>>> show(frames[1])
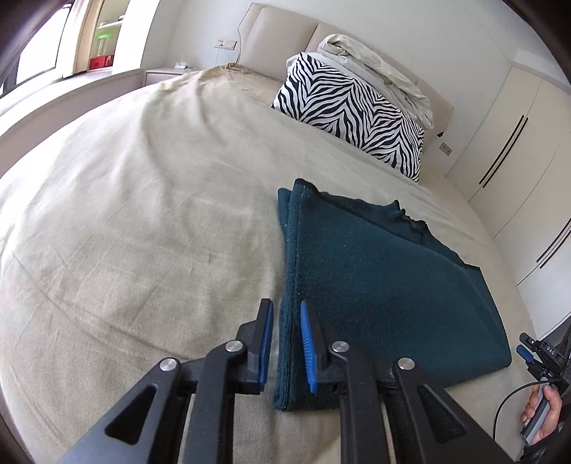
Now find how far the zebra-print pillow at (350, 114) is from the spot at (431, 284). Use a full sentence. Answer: The distance separating the spot at (431, 284) and the zebra-print pillow at (350, 114) is roughly 0.604 m.
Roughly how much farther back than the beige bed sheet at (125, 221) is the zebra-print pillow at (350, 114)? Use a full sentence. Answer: Measured from the camera, the zebra-print pillow at (350, 114) sits behind the beige bed sheet at (125, 221) by 0.449 m.
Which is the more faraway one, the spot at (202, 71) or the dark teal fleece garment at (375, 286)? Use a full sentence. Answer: Of the spot at (202, 71) and the dark teal fleece garment at (375, 286), the one sitting further away is the spot at (202, 71).
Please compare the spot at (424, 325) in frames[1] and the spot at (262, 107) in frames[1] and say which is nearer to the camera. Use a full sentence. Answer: Of the two, the spot at (424, 325) in frames[1] and the spot at (262, 107) in frames[1], the one nearest the camera is the spot at (424, 325) in frames[1].
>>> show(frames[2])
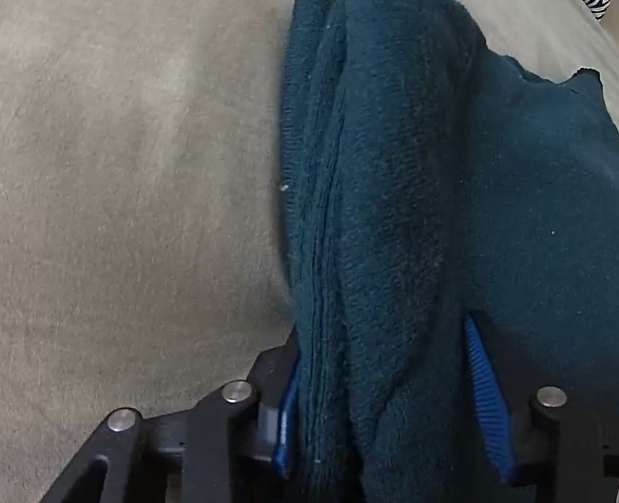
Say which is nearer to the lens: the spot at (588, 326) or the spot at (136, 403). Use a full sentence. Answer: The spot at (588, 326) and the spot at (136, 403) differ in depth, and the closer of them is the spot at (136, 403).
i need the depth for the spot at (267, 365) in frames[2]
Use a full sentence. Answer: The camera's distance to the spot at (267, 365) in frames[2] comes out to 0.087 m.
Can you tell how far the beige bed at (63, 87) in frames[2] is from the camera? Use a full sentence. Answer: The distance between the lens and the beige bed at (63, 87) in frames[2] is 0.077 m.
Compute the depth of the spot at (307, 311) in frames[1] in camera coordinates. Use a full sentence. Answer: From the lens, the spot at (307, 311) in frames[1] is about 0.108 m away.
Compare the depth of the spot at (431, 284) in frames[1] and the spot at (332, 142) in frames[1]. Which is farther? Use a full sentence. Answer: Measured from the camera, the farther of the spot at (431, 284) in frames[1] and the spot at (332, 142) in frames[1] is the spot at (332, 142) in frames[1].
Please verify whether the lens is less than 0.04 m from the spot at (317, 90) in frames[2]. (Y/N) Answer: N
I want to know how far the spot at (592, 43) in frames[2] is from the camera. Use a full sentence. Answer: The camera is separated from the spot at (592, 43) in frames[2] by 0.365 m.
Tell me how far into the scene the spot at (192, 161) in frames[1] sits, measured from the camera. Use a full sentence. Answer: Looking through the camera, the spot at (192, 161) in frames[1] is about 0.247 m away.
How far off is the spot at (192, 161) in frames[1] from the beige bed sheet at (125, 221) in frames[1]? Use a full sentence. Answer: The segment joining the beige bed sheet at (125, 221) in frames[1] and the spot at (192, 161) in frames[1] has a length of 0.128 m.
